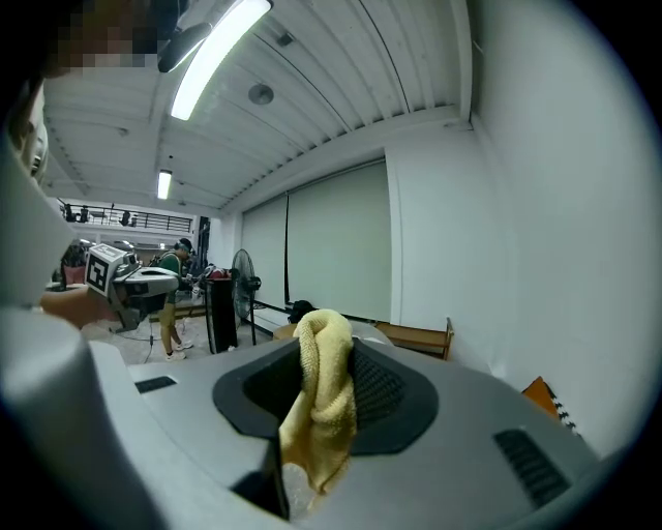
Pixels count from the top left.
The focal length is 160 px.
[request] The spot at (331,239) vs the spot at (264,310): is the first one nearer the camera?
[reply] Yes.
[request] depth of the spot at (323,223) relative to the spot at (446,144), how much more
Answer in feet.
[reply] 3.5
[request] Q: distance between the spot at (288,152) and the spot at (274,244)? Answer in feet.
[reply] 5.3
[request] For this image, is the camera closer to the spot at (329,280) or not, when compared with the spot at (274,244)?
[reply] Yes.
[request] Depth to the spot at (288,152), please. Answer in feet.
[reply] 6.8
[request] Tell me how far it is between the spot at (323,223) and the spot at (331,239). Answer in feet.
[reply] 1.0
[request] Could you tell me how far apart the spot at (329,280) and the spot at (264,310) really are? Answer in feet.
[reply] 5.6
